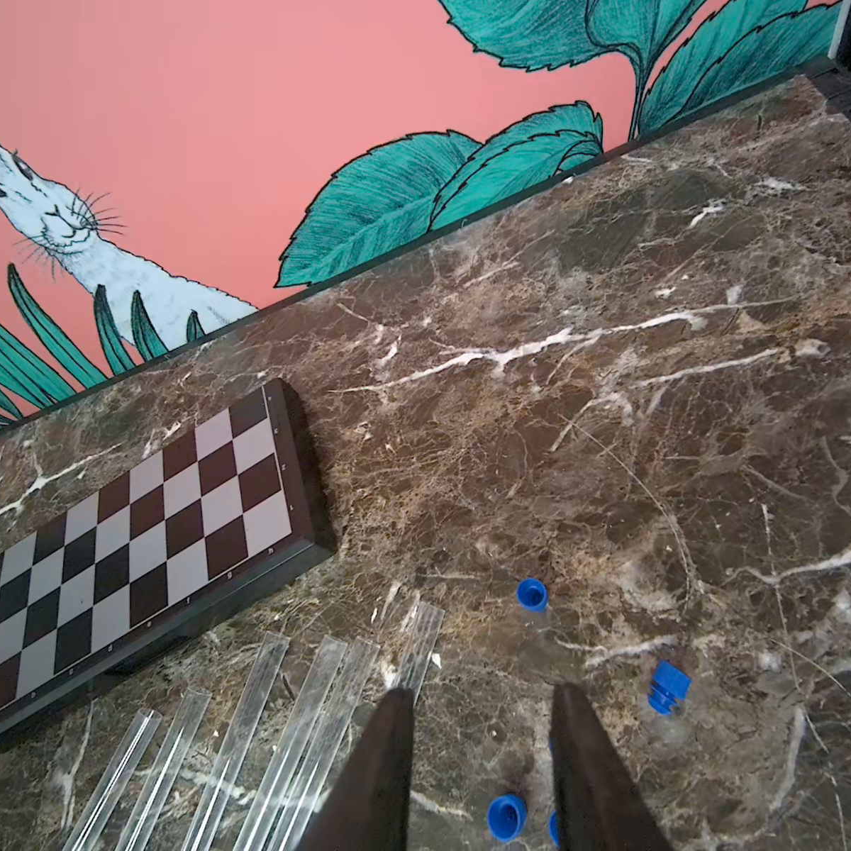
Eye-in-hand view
Relative to the gripper, is the blue stopper seen at (507, 810) on the left? Answer: no
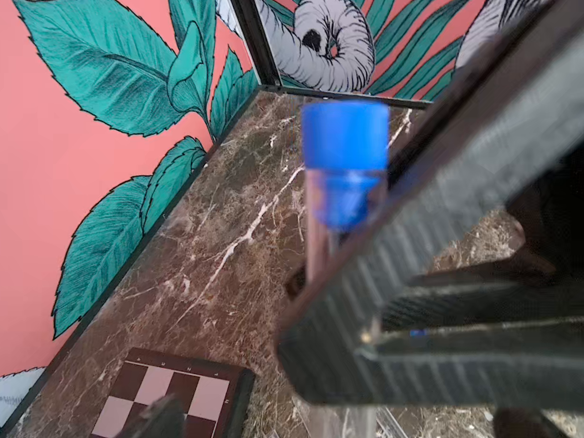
Relative to the gripper, is the chessboard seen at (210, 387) on the left? Answer: yes
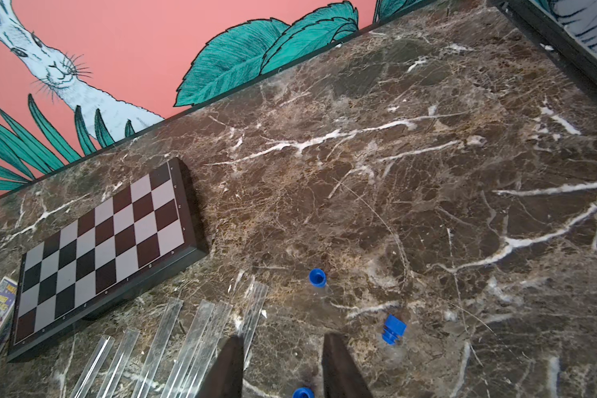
Relative to the gripper, is the chessboard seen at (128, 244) on the left? Answer: yes
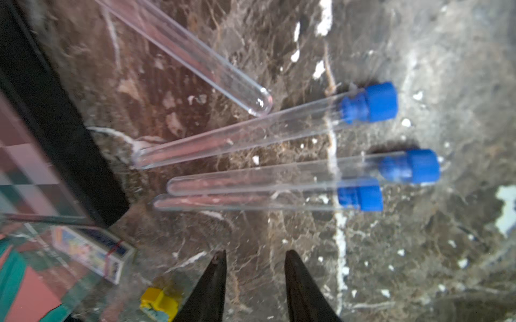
Relative to the gripper, is the blue stopper seen at (362, 198) on the left? Answer: no
